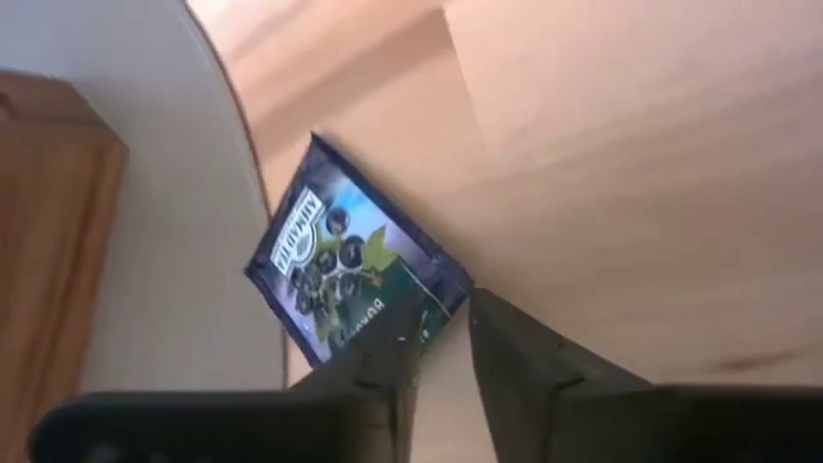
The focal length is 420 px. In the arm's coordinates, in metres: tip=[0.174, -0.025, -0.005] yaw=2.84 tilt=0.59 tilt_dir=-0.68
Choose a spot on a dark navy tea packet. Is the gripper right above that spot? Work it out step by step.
Dark navy tea packet: at (347, 255)
Spot straight below the gripper: (457, 299)
Gap right in the picture ≈ -0.037 m
Gap up in the picture ≈ 0.008 m
Picture right, in the arm's axes = (cos(yaw), sin(yaw)) = (cos(2.84), sin(2.84)) = (-0.955, 0.297)
Picture up, in the arm's axes = (-sin(yaw), cos(yaw)) = (-0.297, -0.955)
Move = gap right * picture right + gap up * picture up = -0.037 * (-0.955, 0.297) + 0.008 * (-0.297, -0.955) = (0.033, -0.019) m
Target = tip + move = (0.174, -0.025) + (0.033, -0.019) = (0.207, -0.044) m
Distance to move = sqrt(0.033^2 + (-0.019)^2) = 0.038 m
Lined up (within 0.02 m)? 0.038 >= 0.02, so no
